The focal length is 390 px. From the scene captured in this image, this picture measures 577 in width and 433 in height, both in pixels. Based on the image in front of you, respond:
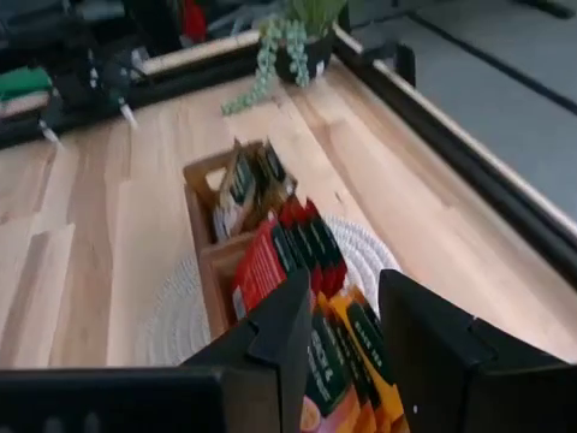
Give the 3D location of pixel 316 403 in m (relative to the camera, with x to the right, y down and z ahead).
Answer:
(0.012, 0.077, 0.160)

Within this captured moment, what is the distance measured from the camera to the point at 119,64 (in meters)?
0.60

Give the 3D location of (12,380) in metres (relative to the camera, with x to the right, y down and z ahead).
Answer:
(-0.024, 0.014, 0.036)

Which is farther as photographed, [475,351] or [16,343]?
[16,343]

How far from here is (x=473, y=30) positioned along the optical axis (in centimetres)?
246.0

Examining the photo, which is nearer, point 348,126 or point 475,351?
point 475,351

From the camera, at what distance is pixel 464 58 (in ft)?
7.30

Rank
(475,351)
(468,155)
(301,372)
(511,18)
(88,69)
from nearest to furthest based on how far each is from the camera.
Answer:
(475,351) → (301,372) → (468,155) → (88,69) → (511,18)

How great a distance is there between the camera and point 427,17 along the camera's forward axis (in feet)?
9.05

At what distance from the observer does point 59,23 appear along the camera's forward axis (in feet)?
1.58

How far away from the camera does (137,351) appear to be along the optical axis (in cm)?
27.9

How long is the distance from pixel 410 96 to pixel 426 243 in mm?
207

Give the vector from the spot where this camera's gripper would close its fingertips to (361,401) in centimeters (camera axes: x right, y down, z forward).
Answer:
(1.3, 5.8, 5.2)

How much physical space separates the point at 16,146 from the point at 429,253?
1.887 feet

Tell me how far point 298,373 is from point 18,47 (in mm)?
567

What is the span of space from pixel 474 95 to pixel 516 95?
19.6 cm

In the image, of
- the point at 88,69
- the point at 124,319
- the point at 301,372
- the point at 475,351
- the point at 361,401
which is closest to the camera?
the point at 475,351

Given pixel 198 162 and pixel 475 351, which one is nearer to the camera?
pixel 475 351

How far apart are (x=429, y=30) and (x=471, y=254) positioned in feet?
9.08

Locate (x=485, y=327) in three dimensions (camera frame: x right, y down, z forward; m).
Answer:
(0.035, 0.020, 0.068)

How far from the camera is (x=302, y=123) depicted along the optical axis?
1.518 feet

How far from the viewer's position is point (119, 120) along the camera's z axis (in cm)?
56.2

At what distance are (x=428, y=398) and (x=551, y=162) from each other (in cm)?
176.5

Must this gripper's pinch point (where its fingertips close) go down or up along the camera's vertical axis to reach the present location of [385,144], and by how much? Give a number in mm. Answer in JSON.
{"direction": "up", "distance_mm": 93}

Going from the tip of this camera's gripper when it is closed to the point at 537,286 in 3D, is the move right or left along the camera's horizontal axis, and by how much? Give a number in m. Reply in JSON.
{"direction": "right", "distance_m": 0.153}

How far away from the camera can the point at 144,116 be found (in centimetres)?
55.7

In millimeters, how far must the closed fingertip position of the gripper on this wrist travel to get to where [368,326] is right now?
84
